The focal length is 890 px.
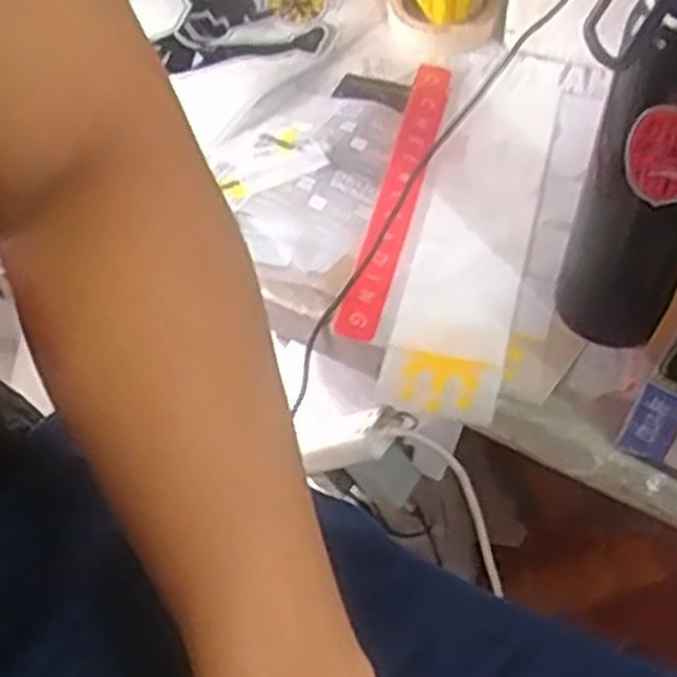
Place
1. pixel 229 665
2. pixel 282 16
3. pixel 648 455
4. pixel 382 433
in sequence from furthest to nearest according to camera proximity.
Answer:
pixel 282 16, pixel 382 433, pixel 648 455, pixel 229 665

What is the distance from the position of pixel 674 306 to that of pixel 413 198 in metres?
0.22

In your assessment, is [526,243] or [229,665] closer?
[229,665]

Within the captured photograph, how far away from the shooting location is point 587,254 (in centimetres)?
66.6

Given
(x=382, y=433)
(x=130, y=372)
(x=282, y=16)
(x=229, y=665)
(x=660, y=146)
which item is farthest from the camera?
(x=282, y=16)

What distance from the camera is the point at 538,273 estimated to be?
0.66 metres

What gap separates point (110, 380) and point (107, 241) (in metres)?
0.04

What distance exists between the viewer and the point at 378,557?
0.35 meters

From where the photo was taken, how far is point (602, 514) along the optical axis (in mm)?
1267

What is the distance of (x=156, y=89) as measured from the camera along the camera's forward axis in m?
0.31

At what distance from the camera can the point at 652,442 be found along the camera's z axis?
20.51 inches

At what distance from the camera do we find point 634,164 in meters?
0.49

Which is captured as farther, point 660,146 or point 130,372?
point 660,146

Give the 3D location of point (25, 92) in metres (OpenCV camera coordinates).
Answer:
(-0.090, -0.069, 0.273)

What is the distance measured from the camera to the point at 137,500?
0.29 meters

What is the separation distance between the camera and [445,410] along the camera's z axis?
0.57 metres

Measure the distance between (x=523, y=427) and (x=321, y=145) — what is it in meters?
0.28

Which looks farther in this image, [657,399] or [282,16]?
[282,16]

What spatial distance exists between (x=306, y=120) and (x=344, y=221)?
110 mm

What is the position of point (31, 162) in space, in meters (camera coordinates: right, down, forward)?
(-0.094, -0.052, 0.286)

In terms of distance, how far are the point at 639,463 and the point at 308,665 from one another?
0.34 metres

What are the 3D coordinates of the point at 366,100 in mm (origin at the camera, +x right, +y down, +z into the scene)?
(24, -191, 766)
